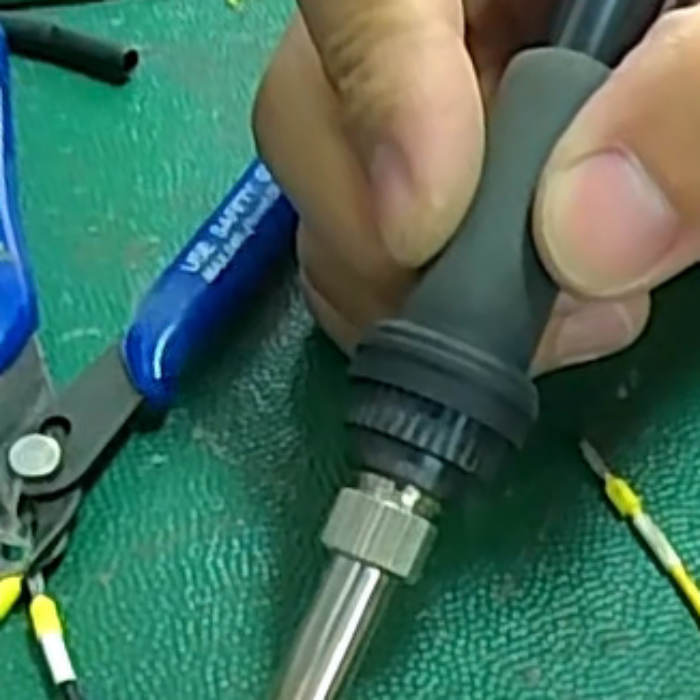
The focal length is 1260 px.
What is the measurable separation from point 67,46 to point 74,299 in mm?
66

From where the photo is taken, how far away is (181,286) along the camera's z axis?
20.6 centimetres

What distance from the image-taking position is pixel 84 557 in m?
0.184

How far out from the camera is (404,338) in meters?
0.145

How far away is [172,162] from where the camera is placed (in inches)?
9.48

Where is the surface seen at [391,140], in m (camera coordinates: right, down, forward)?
(0.005, -0.024, 0.148)

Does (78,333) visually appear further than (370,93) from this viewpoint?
Yes

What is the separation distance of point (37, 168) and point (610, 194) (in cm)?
12.9

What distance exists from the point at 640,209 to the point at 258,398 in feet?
0.268

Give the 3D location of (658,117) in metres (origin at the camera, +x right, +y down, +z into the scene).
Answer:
(0.033, -0.025, 0.140)

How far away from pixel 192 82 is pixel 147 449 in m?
0.091

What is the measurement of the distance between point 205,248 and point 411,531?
7.9cm

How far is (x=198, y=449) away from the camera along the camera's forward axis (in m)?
0.197

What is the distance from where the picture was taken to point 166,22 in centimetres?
27.0

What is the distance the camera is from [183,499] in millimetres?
191

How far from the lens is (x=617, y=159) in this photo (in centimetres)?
14.3

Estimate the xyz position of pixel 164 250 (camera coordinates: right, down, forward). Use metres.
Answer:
(-0.032, -0.017, 0.225)

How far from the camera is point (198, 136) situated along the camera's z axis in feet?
0.809

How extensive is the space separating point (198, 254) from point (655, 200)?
0.289ft
